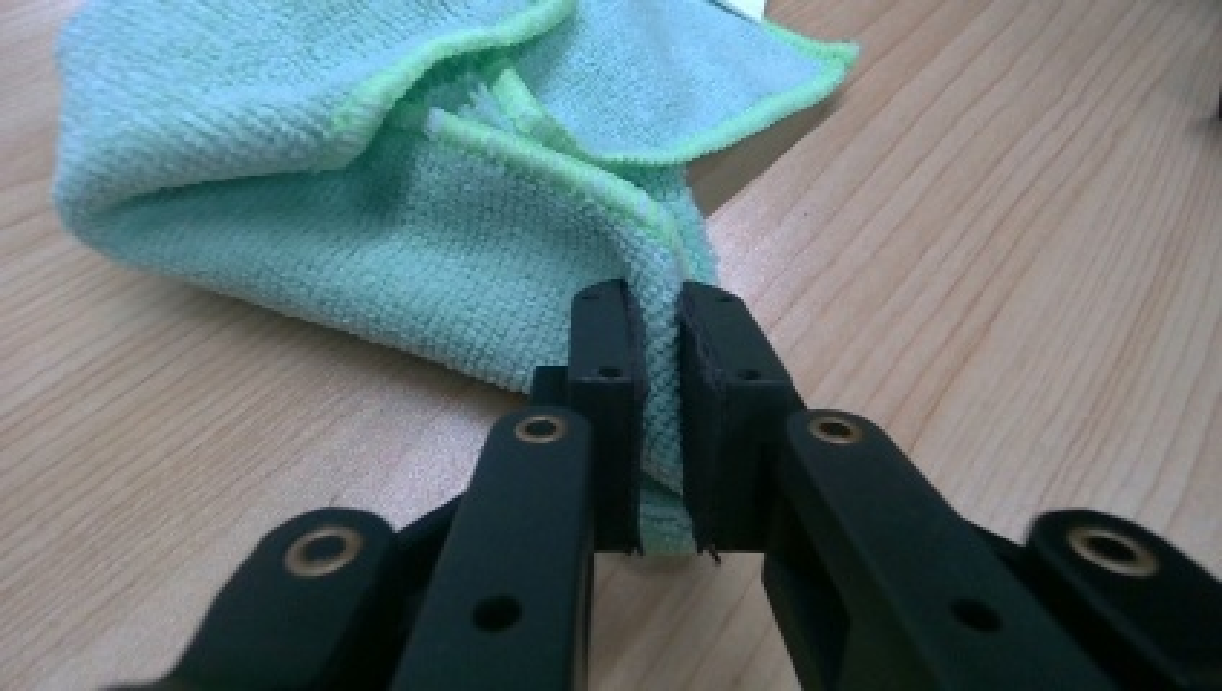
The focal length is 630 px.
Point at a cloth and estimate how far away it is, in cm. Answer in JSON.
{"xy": [361, 185], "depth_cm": 10.8}
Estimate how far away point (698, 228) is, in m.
0.14
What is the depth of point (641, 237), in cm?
10.4
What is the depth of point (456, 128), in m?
0.11
